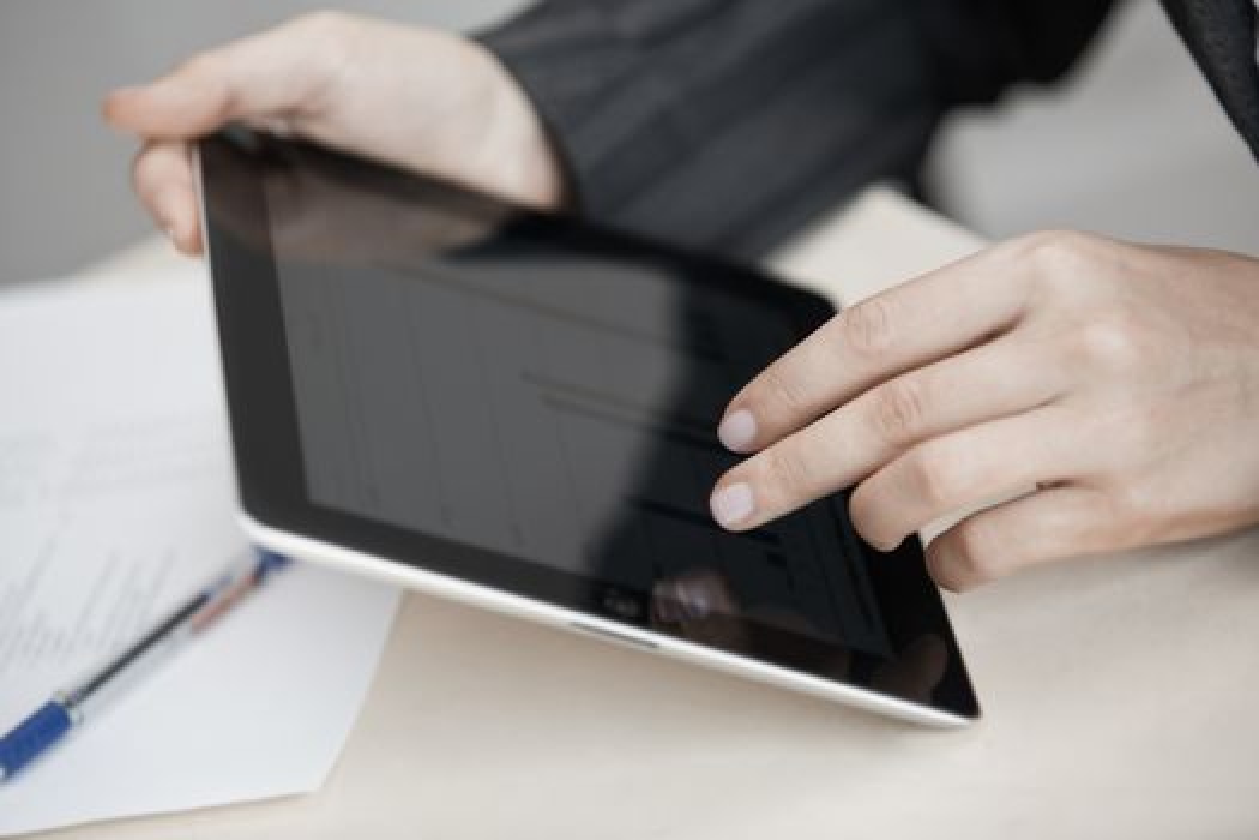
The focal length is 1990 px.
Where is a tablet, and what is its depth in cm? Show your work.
Location: (538, 426)
Edges: (207, 224), (977, 706)
Size in pixels = sqrt((977 - 207)^2 + (706 - 224)^2) = 908 px
Actual size ≈ 22.5 cm
Depth = focal length * actual size / size in pixels = 1990 * 22.5 / 908 = 49.3 cm
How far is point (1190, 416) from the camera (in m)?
0.488
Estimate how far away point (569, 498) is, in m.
0.483
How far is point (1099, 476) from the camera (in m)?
0.483
